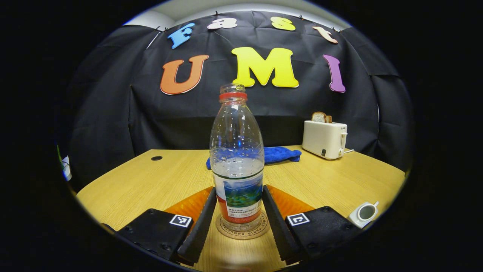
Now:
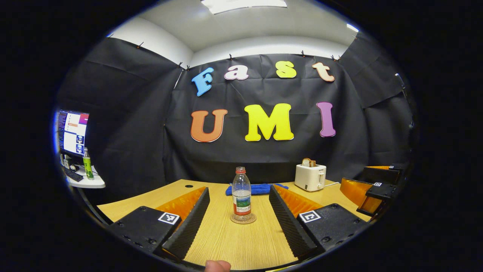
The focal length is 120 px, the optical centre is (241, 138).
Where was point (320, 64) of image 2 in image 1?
[321, 28]
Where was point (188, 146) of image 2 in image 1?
[156, 102]
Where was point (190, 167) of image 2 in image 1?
[160, 130]
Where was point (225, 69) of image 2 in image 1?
[209, 22]
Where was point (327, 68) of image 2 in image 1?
[329, 33]
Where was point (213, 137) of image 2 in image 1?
[188, 86]
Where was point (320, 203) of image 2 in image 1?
[350, 175]
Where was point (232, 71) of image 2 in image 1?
[217, 22]
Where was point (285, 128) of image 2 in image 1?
[287, 73]
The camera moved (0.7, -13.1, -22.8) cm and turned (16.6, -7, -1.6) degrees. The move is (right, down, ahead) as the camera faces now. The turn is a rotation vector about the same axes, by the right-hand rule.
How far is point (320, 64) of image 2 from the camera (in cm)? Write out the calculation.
Match in image 1: (321, 28)
Lens distortion: too large to triangulate
Depth ≈ 86.2 cm
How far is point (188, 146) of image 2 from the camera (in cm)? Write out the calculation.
Match in image 1: (156, 102)
Lens distortion: too large to triangulate
Depth ≈ 84.5 cm
